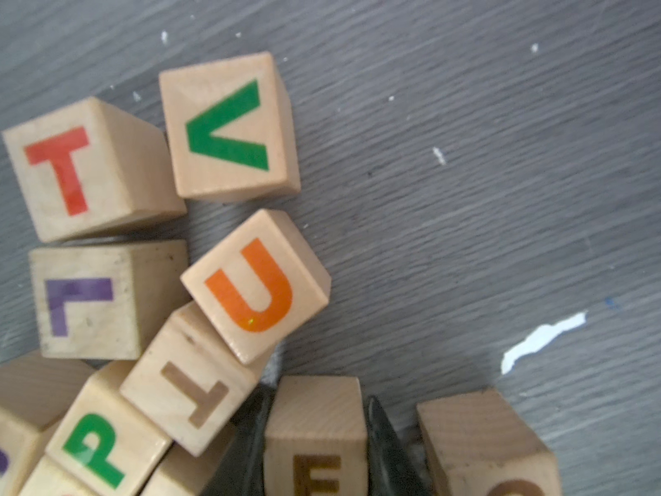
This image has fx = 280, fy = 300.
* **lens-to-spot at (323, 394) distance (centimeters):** 9.4
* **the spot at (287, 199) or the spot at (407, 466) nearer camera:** spot at (407, 466)
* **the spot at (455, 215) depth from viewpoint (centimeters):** 9.6
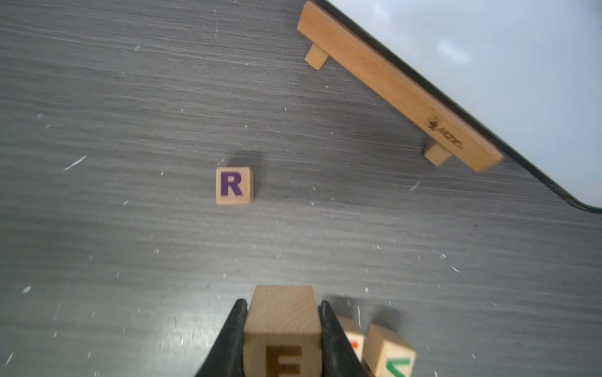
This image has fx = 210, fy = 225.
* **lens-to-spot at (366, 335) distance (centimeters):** 20.3
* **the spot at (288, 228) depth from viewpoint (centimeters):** 20.6
